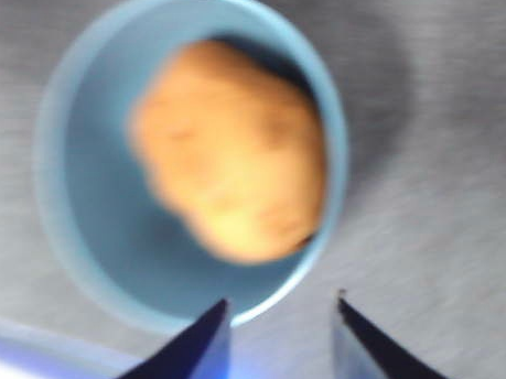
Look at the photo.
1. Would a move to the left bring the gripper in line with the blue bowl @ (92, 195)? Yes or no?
yes
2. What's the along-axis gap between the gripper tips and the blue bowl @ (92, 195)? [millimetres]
88 mm
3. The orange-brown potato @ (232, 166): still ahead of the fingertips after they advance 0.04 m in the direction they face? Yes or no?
yes
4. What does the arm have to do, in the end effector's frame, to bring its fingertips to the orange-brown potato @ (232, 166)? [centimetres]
1.9 cm to the left / 2.5 cm up / 5.5 cm forward
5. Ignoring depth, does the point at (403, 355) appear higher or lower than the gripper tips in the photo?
lower
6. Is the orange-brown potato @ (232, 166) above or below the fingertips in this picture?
above
